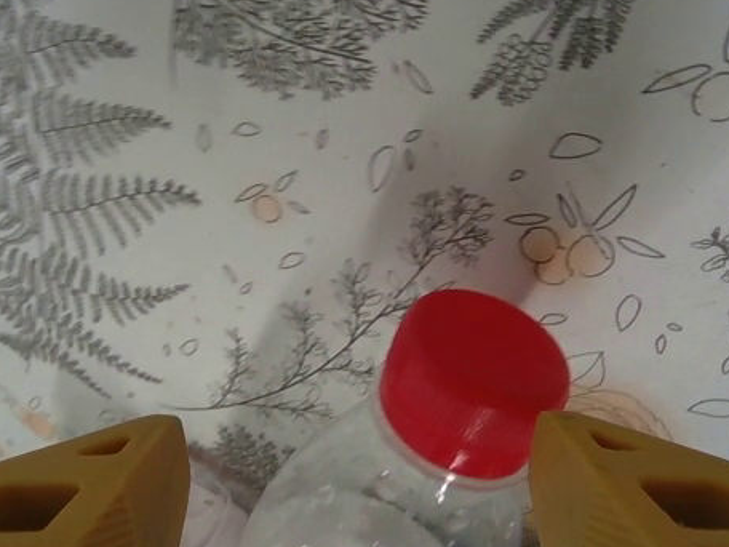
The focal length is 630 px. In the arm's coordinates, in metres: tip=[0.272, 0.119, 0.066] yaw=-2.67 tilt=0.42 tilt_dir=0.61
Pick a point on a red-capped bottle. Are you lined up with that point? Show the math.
Red-capped bottle: pixel (472, 379)
Going straight down, the gripper lands at: (401, 370)
Error right in the image ≈ 0.012 m
Error up in the image ≈ 0.002 m
Image right, in the arm's axes = (cos(yaw), sin(yaw)) = (cos(-2.67), sin(-2.67)) = (-0.891, -0.454)
Image up, in the arm's axes = (-sin(yaw), cos(yaw)) = (0.454, -0.891)
Move = error right × image right + error up × image up = 0.012 × (-0.891, -0.454) + 0.002 × (0.454, -0.891) = (-0.010, -0.007) m
New position = tip + move = (0.272, 0.119) + (-0.010, -0.007) = (0.262, 0.112) m
Length of the move = √((-0.010)² + (-0.007)²) = 0.012 m
Lined up (within 0.02 m)? 0.012 < 0.02, so yes
